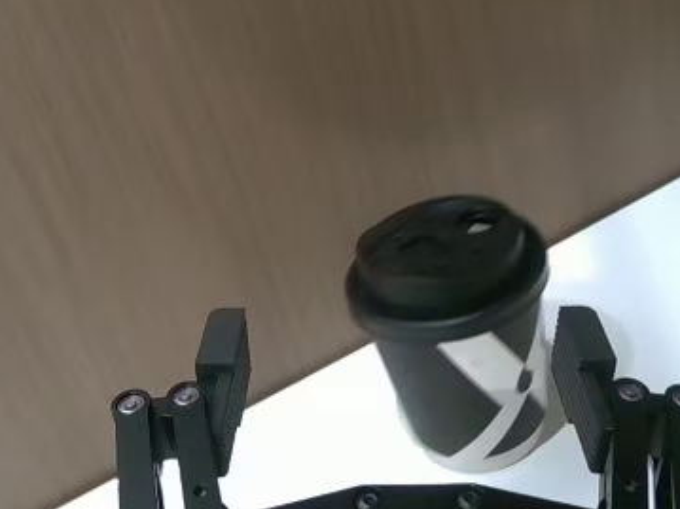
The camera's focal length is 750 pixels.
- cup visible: yes
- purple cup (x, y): can't see any purple cup
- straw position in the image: no straw in view
